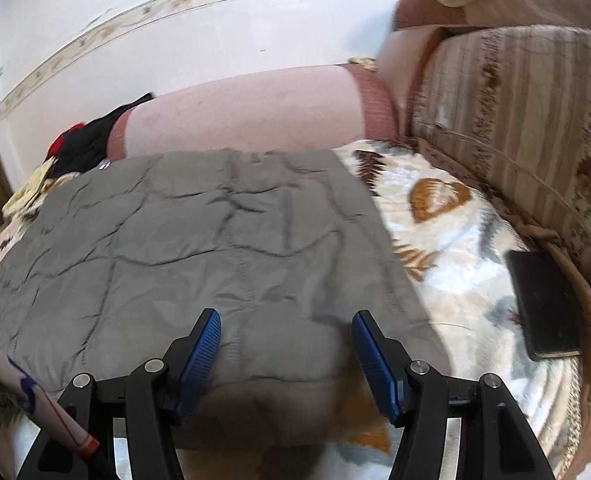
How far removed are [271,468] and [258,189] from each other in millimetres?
230

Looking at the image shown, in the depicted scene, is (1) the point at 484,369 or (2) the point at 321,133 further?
(2) the point at 321,133

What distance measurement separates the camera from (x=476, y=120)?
1.249ft

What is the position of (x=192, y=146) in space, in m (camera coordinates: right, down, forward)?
(-0.248, -0.229, 0.582)

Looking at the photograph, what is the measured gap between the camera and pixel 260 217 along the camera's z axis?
209 mm

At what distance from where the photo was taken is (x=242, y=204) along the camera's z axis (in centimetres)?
21.9

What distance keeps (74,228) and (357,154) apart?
0.514 metres

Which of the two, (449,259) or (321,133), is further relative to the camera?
(321,133)

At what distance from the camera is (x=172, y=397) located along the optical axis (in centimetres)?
5.9

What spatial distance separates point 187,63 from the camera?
0.703 m

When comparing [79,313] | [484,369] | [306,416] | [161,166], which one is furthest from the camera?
[161,166]

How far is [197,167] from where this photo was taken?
26.3 cm

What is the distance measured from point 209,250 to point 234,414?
0.108 meters

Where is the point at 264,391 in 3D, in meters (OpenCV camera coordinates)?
(-0.015, 0.074, 0.114)

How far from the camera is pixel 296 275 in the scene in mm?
167

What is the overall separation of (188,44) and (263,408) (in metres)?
0.990

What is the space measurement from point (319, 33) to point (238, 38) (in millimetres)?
272

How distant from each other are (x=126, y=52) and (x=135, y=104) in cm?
24.3

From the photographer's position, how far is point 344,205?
0.720ft

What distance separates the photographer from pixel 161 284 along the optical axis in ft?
0.496

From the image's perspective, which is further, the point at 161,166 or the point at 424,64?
the point at 424,64

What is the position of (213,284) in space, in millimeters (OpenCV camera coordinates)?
(-51, 27, 158)

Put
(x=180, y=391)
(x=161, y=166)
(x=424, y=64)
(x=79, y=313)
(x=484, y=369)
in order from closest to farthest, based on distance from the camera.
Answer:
(x=180, y=391) → (x=79, y=313) → (x=484, y=369) → (x=161, y=166) → (x=424, y=64)
